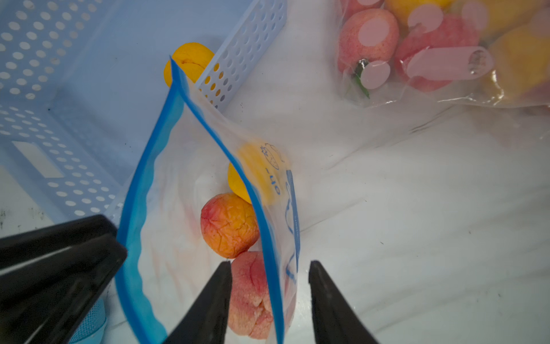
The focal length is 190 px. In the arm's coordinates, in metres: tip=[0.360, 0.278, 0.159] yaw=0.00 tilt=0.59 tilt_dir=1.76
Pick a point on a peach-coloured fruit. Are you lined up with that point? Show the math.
Peach-coloured fruit: pixel (230, 230)
Spot straight below the gripper: (269, 274)
Offset right in the image: about -0.044 m
Offset up in the image: about 0.005 m
Image right, in the arm's axes = (cos(yaw), sin(yaw)) = (cos(0.00), sin(0.00)) = (1.000, 0.000)
Image up, in the arm's axes = (-sin(yaw), cos(yaw)) = (0.000, 1.000)
Move = offset right * image right + offset up * image up = -0.044 * (1.000, 0.000) + 0.005 * (0.000, 1.000) = (-0.044, 0.005) m
New position = tip + move = (0.360, 0.278) + (-0.044, 0.005) = (0.316, 0.283) m
Length of the move = sqrt((-0.044)^2 + 0.005^2) = 0.044 m
Lined up (within 0.02 m)? 0.044 >= 0.02, so no
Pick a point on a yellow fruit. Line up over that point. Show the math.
Yellow fruit: pixel (192, 56)
Spot straight below the gripper: (269, 274)
Offset right in the image: about -0.095 m
Offset up in the image: about 0.169 m
Image right, in the arm's axes = (cos(yaw), sin(yaw)) = (cos(0.00), sin(0.00)) = (1.000, 0.000)
Image up, in the arm's axes = (-sin(yaw), cos(yaw)) = (0.000, 1.000)
Move = offset right * image right + offset up * image up = -0.095 * (1.000, 0.000) + 0.169 * (0.000, 1.000) = (-0.095, 0.169) m
New position = tip + move = (0.360, 0.278) + (-0.095, 0.169) = (0.265, 0.447) m
Length of the move = sqrt((-0.095)^2 + 0.169^2) = 0.194 m
Lined up to begin with (within 0.02 m)? 0.194 >= 0.02, so no
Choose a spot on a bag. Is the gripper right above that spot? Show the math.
Bag: pixel (463, 52)
Spot straight below the gripper: (269, 274)
Offset right in the image: about 0.152 m
Offset up in the image: about 0.145 m
Image right, in the arm's axes = (cos(yaw), sin(yaw)) = (cos(0.00), sin(0.00)) = (1.000, 0.000)
Image up, in the arm's axes = (-sin(yaw), cos(yaw)) = (0.000, 1.000)
Move = offset right * image right + offset up * image up = 0.152 * (1.000, 0.000) + 0.145 * (0.000, 1.000) = (0.152, 0.145) m
New position = tip + move = (0.360, 0.278) + (0.152, 0.145) = (0.512, 0.423) m
Length of the move = sqrt(0.152^2 + 0.145^2) = 0.210 m
Lined up (within 0.02 m)? 0.210 >= 0.02, so no
